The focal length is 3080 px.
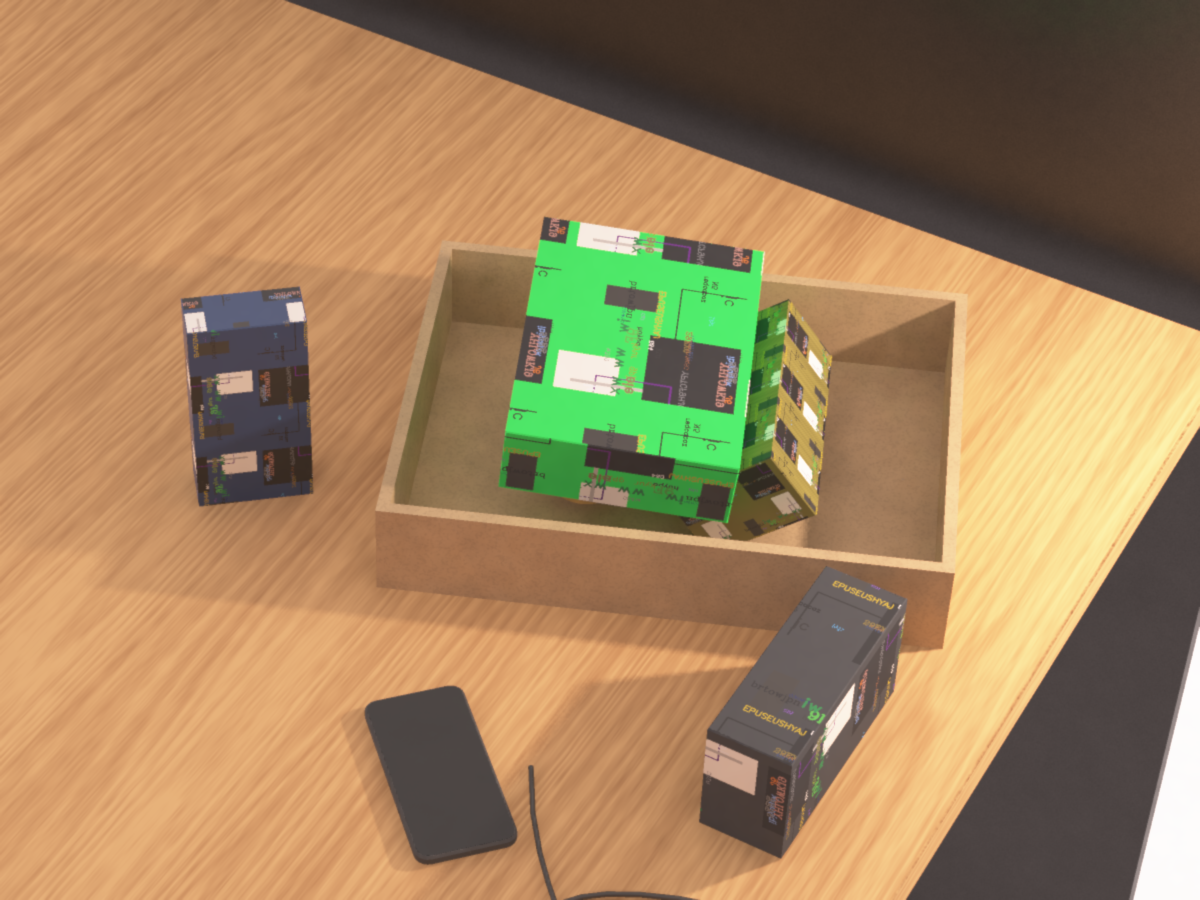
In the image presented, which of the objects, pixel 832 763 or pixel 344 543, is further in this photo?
pixel 344 543

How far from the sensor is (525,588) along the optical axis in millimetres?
2161

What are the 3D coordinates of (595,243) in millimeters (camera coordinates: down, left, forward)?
(-150, 3, 2236)

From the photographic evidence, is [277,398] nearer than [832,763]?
No

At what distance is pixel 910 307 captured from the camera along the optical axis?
91.57 inches

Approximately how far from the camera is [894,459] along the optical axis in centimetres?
229.1

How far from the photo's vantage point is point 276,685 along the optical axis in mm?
2106

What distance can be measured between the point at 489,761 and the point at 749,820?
181 mm

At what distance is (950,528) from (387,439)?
434mm

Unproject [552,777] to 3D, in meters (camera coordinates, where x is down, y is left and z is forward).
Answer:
(0.218, 0.032, 2.054)

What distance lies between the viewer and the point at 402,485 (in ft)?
7.188

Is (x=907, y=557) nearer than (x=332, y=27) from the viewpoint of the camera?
Yes

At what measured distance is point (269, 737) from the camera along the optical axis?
2071 mm

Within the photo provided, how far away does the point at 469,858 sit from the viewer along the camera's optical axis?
78.75 inches

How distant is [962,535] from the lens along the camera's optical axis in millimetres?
2238

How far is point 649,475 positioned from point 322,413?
302mm

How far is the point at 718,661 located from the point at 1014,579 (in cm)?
23.2
